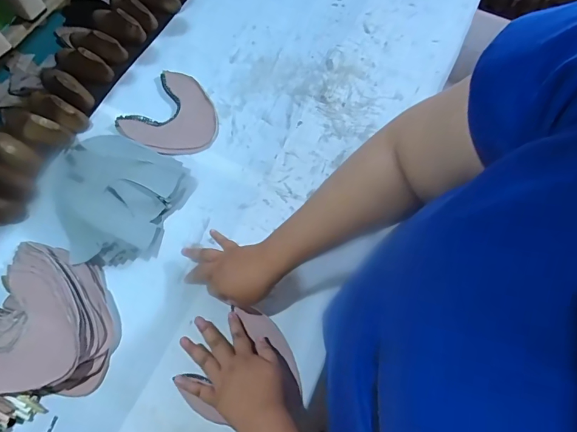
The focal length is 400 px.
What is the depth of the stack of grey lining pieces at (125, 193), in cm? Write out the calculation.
Opposite edges: (53, 187), (195, 187)
True size: about 23.6 cm
Size in the image = 195 - 53 = 142 px
Distance from the camera = focal length * true size / size in the image = 400 * 23.6 / 142 = 66.5 cm
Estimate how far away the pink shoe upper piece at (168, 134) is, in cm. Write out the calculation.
Opposite edges: (194, 78), (133, 140)
True size: about 16.6 cm
Size in the image = sqrt((194 - 133)^2 + (140 - 78)^2) = 87 px
Distance from the camera = focal length * true size / size in the image = 400 * 16.6 / 87 = 76.3 cm
